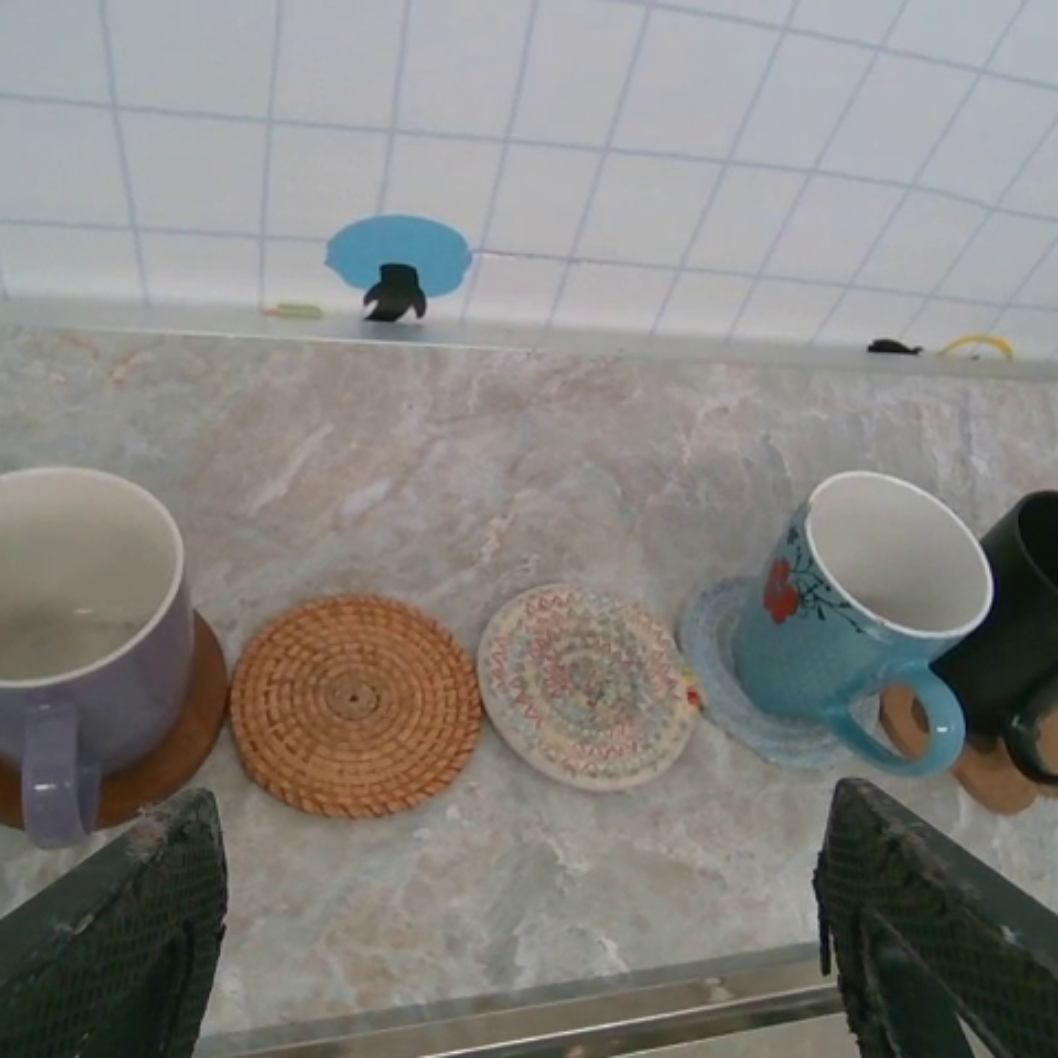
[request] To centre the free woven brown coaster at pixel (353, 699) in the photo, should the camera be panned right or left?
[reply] left
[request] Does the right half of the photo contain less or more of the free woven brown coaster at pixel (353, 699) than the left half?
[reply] less
